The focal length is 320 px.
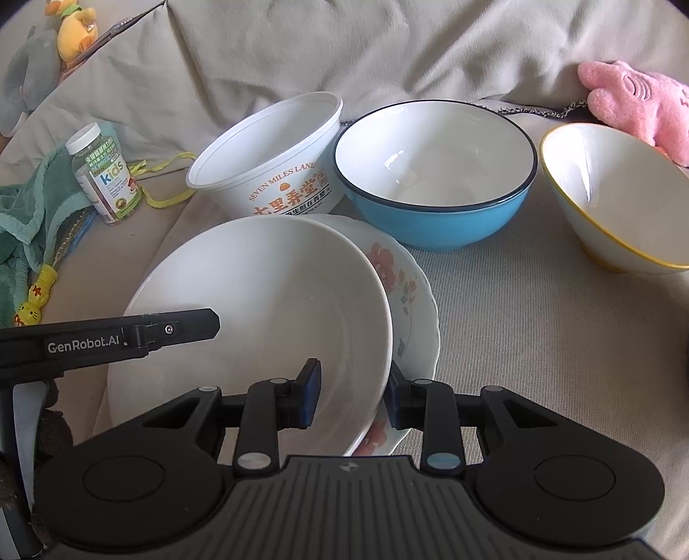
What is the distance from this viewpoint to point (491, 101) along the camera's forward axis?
0.343 m

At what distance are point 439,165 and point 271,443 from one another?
0.798 feet

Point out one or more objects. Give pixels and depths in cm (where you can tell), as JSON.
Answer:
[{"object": "floral-print white scalloped plate", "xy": [409, 280]}, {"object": "beige sofa cushion", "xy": [538, 323], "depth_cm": 18.0}, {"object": "plain white deep ceramic plate", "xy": [267, 293], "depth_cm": 17.8}]

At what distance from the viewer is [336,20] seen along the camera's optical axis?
299mm

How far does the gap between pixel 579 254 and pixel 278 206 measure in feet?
0.768

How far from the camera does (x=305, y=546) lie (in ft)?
0.117

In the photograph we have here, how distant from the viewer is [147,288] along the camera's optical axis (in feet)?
0.531

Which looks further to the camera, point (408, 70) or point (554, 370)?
point (408, 70)

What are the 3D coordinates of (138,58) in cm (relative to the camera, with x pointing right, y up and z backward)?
(-34.3, 37.3, -33.0)

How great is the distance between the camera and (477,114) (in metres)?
0.214

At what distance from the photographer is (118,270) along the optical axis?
0.342 meters

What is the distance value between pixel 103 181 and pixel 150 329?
0.383 metres

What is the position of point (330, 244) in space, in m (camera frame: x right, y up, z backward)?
(-0.009, 0.021, -0.154)

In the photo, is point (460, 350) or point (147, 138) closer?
point (460, 350)

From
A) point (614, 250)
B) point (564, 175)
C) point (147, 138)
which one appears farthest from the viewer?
point (147, 138)

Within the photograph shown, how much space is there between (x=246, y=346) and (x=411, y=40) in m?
0.395

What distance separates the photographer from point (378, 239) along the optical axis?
6.68 inches

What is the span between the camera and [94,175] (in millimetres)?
326
